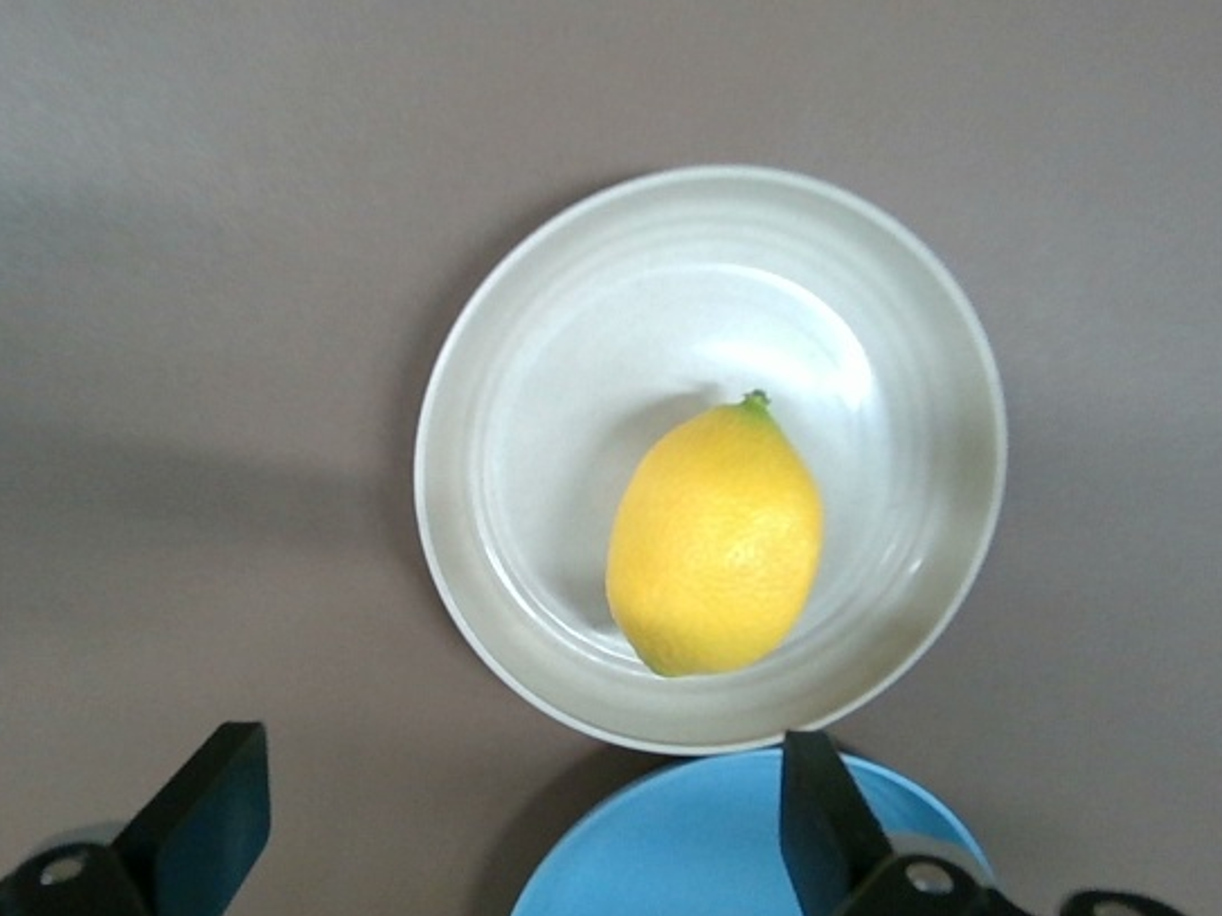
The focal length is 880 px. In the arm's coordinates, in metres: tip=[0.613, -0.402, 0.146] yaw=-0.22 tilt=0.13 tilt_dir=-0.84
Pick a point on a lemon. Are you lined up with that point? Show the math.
Lemon: pixel (716, 539)
Where the gripper would land: (508, 560)
Error right in the picture ≈ 0.058 m
Error up in the picture ≈ 0.018 m
Picture right, in the arm's axes = (cos(yaw), sin(yaw)) = (cos(-0.22), sin(-0.22)) = (0.976, -0.218)
Picture up, in the arm's axes = (-sin(yaw), cos(yaw)) = (0.218, 0.976)
Move = error right × picture right + error up × picture up = 0.058 × (0.976, -0.218) + 0.018 × (0.218, 0.976) = (0.061, 0.005) m
New position = tip + move = (0.613, -0.402) + (0.061, 0.005) = (0.674, -0.397) m
Length of the move = √(0.061² + 0.005²) = 0.061 m
Lined up (within 0.02 m)? 0.061 ≥ 0.02, so no
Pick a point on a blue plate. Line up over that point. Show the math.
Blue plate: pixel (667, 881)
Where the gripper would land: (508, 560)
Error right in the picture ≈ 0.055 m
Error up in the picture ≈ -0.133 m
Picture right, in the arm's axes = (cos(yaw), sin(yaw)) = (cos(-0.22), sin(-0.22)) = (0.976, -0.218)
Picture up, in the arm's axes = (-sin(yaw), cos(yaw)) = (0.218, 0.976)
Move = error right × picture right + error up × picture up = 0.055 × (0.976, -0.218) + (-0.133) × (0.218, 0.976) = (0.025, -0.142) m
New position = tip + move = (0.613, -0.402) + (0.025, -0.142) = (0.638, -0.544) m
Length of the move = √(0.025² + (-0.142)²) = 0.144 m
Lined up already (within 0.02 m)? 0.144 ≥ 0.02, so no
